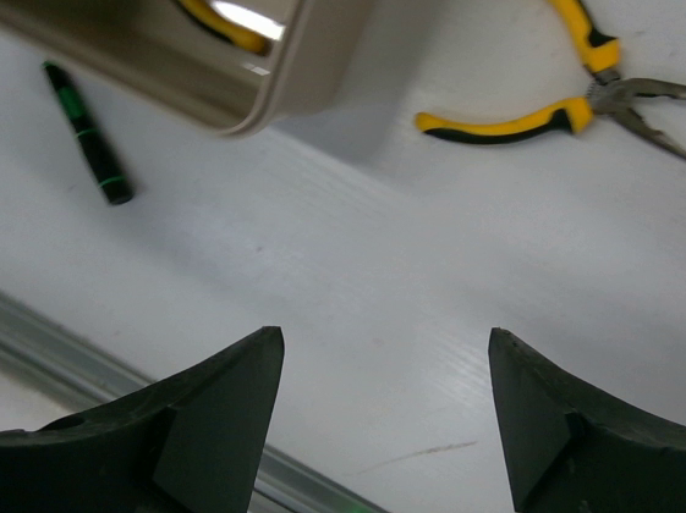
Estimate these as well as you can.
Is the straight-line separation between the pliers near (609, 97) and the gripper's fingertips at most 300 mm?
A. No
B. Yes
B.

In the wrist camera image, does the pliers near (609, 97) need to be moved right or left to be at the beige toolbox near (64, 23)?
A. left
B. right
A.

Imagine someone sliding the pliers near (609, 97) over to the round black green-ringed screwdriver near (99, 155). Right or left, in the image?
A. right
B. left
B.

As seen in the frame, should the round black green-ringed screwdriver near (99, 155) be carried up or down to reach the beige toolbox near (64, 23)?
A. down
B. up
B.

